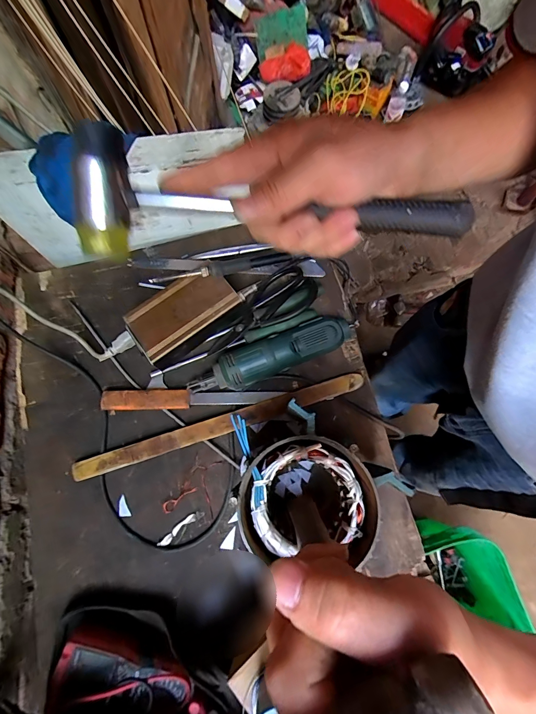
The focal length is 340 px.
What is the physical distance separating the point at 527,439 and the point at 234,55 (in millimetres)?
1140

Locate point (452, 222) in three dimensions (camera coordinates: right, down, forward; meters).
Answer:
(0.133, -0.096, 0.243)

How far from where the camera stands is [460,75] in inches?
42.41

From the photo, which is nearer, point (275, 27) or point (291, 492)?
point (291, 492)

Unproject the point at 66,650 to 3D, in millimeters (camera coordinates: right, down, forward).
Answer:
(-198, 289, 333)

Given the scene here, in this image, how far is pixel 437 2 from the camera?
1.08 meters

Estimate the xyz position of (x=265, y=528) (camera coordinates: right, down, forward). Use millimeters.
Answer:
(-3, 156, 308)

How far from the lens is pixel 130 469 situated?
1.419ft

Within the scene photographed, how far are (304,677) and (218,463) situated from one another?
338 mm

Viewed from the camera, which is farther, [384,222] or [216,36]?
[216,36]

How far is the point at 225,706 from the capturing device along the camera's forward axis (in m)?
0.30

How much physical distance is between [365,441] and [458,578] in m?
0.93

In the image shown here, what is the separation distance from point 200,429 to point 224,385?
0.211 ft

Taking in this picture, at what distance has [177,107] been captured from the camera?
2.224 ft

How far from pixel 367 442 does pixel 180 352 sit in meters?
0.27

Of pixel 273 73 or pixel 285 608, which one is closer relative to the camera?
pixel 285 608

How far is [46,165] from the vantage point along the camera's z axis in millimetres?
399

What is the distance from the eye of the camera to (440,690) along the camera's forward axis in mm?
92

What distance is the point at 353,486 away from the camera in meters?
0.32

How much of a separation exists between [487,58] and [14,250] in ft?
4.65

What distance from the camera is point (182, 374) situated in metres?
0.47

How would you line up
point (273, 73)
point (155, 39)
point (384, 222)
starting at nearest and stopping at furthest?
point (384, 222), point (155, 39), point (273, 73)

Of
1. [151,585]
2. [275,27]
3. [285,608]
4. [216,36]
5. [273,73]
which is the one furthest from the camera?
[273,73]
